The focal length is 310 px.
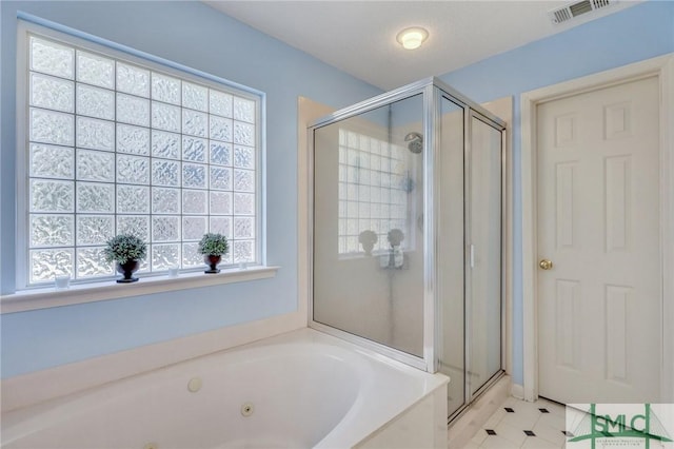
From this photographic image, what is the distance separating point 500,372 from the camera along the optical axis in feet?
7.20

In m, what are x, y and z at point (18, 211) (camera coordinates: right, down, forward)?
(-1.31, -0.05, 1.26)

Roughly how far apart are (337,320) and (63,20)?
2.09 meters

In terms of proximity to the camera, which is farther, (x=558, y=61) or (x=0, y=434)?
(x=558, y=61)

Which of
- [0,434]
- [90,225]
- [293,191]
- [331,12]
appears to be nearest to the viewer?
[0,434]

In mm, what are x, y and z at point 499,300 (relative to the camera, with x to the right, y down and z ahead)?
(1164, 546, 2201)

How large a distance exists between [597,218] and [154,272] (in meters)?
2.60

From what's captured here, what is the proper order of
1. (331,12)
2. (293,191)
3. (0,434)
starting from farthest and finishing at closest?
(293,191) → (331,12) → (0,434)

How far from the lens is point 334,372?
1715 mm

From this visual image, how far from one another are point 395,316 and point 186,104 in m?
1.74

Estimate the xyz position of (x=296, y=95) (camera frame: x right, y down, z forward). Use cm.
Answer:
(-29, -91, 218)

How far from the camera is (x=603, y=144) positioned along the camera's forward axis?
6.11 feet

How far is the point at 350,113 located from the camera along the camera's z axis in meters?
2.03

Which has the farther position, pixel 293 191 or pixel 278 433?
pixel 293 191

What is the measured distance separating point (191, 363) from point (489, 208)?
2035mm

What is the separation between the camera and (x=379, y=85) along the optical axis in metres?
2.77

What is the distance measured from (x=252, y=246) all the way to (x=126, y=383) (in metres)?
0.95

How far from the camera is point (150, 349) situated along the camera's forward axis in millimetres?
1543

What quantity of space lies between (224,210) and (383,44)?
1.55 m

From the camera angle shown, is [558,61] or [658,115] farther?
[558,61]

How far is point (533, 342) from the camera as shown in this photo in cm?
209

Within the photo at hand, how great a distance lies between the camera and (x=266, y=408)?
1678 millimetres

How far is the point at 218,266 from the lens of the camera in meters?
1.86
